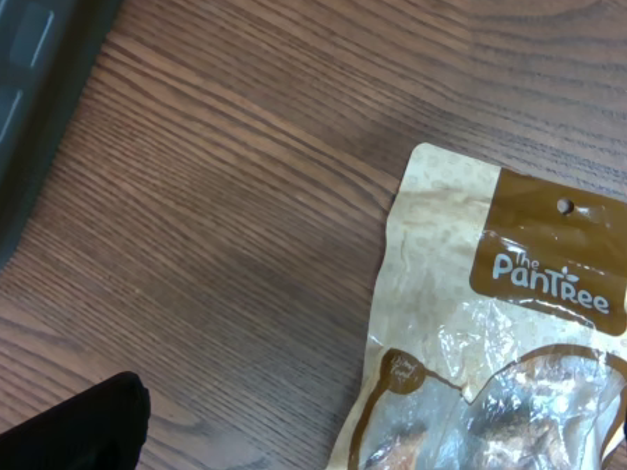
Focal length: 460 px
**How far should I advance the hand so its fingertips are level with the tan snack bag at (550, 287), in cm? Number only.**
9.8

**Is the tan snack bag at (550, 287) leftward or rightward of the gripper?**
right

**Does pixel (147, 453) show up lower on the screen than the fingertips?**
yes

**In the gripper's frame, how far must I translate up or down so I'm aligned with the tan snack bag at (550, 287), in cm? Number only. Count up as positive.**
-3.4

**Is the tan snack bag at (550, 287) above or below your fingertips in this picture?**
above

